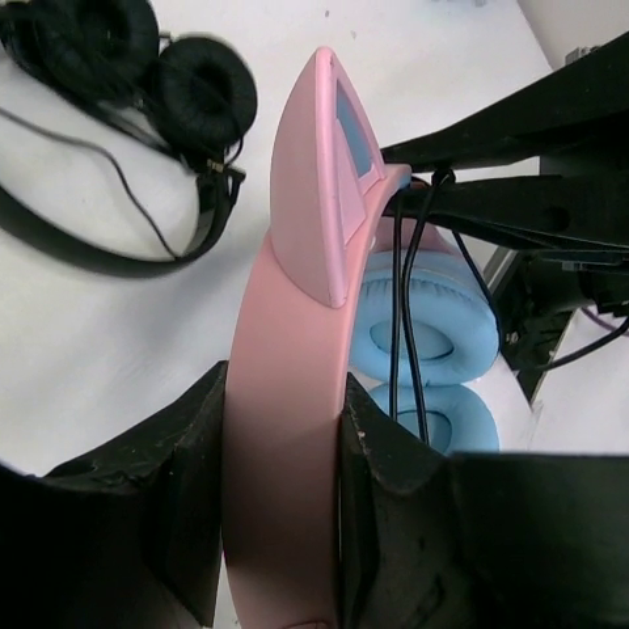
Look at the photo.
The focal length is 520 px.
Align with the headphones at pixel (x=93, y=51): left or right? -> left
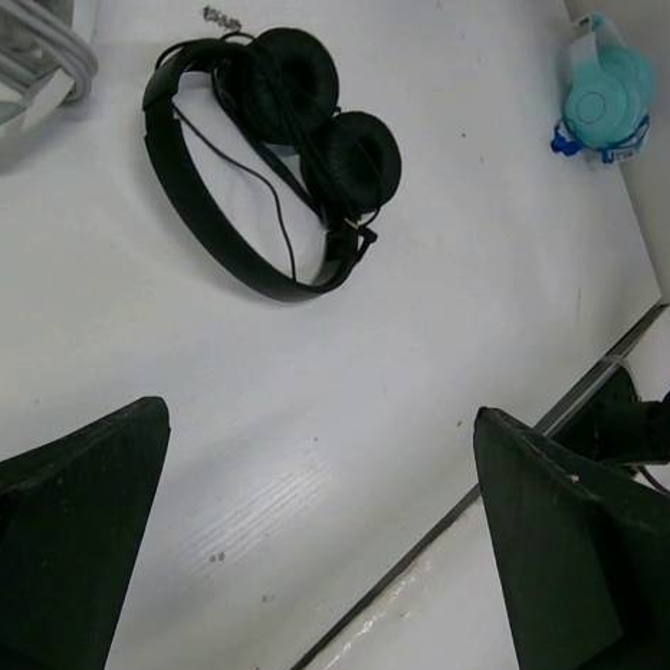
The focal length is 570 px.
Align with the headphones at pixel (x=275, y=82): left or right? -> left
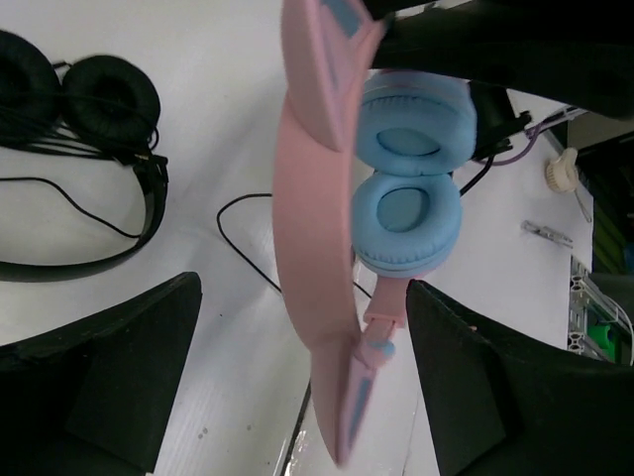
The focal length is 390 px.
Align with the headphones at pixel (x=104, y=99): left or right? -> left
